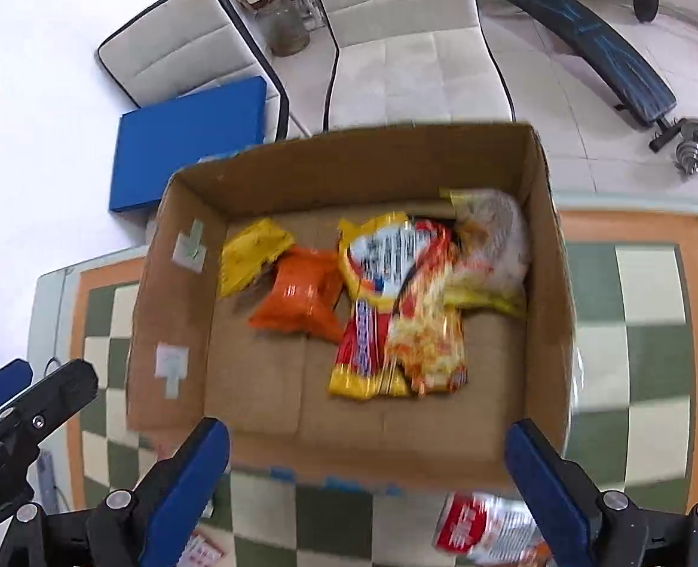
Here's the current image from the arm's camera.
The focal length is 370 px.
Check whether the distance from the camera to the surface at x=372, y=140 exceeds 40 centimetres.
No
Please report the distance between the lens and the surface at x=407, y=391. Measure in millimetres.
293 millimetres
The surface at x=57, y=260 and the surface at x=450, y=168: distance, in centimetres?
88.1 centimetres
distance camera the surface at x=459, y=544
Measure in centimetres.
26.2 centimetres
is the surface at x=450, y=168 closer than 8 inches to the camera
No
